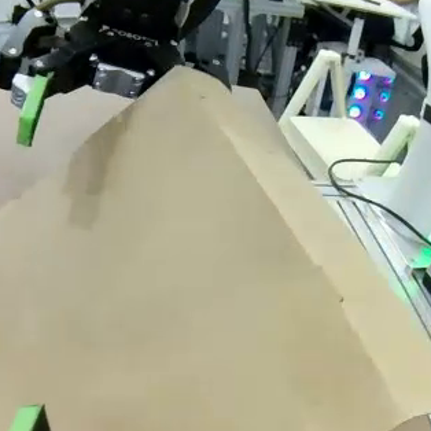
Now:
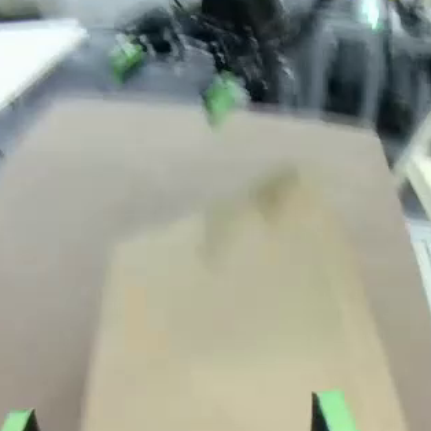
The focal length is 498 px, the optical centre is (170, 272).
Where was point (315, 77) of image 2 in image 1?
hidden
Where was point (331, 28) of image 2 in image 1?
out of view
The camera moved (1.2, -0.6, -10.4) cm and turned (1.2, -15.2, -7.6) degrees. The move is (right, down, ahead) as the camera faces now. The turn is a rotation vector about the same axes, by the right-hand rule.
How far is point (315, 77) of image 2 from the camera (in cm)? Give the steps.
Match in image 1: hidden, so can't triangulate
Estimated depth ≈ 232.2 cm
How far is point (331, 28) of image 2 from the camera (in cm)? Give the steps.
Match in image 1: out of view, so can't triangulate
Estimated depth ≈ 204.8 cm
